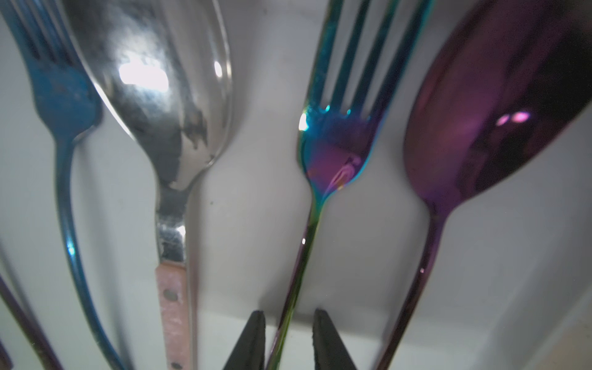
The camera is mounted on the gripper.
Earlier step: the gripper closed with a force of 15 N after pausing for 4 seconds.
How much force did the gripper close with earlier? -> 15 N
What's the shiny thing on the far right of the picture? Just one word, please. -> Spoon
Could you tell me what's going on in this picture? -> Several pieces of cutlery are laid out close together on a pale surface, including a blue fork, a silver spoon, a rainbow-coloured fork and a dark purple spoon. Two dark gripper fingertips reach in from the bottom edge, one on each side of the rainbow fork's handle.
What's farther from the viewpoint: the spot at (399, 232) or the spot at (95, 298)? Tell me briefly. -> the spot at (95, 298)
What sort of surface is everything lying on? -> It's a plain, whitish surface.
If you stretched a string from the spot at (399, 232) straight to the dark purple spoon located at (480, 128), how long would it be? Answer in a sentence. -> My estimate is 1.5 inches.
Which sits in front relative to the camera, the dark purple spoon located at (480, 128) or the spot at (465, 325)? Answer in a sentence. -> Pretty sure it's the dark purple spoon located at (480, 128).
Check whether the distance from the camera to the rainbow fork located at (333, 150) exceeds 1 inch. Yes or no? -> yes
